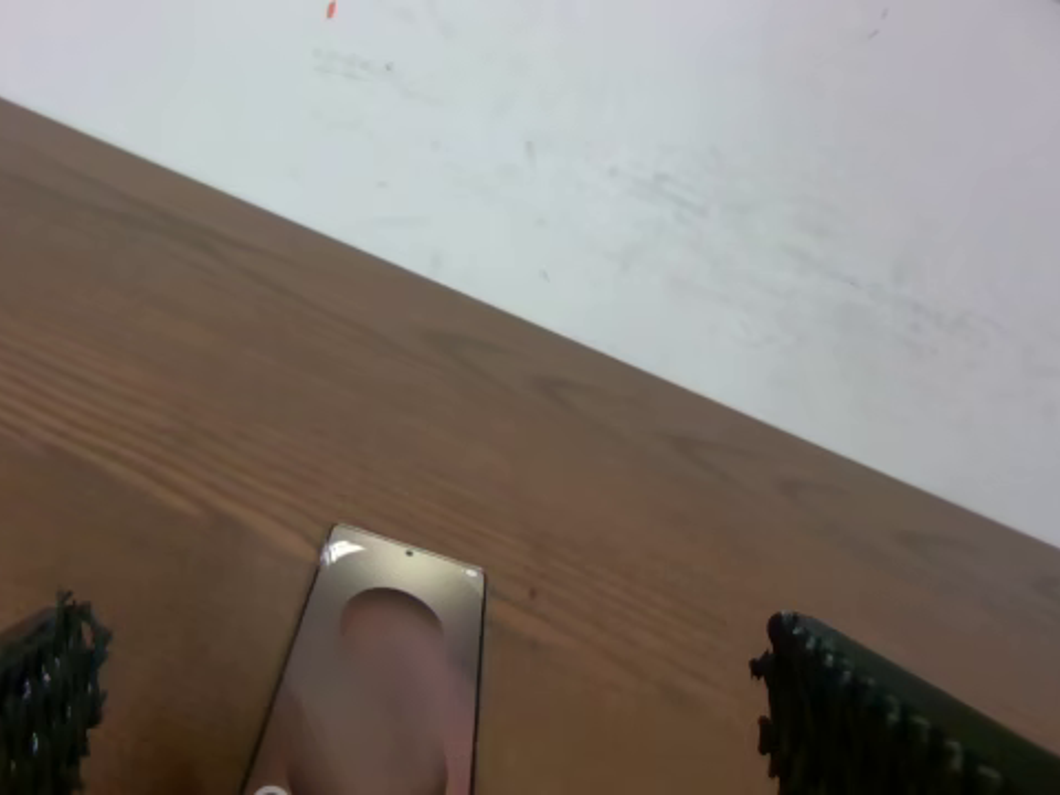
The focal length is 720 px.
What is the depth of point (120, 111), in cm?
57.5
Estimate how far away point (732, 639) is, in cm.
37.4
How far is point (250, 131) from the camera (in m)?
0.567
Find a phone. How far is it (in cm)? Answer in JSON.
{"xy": [372, 718], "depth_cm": 26.1}
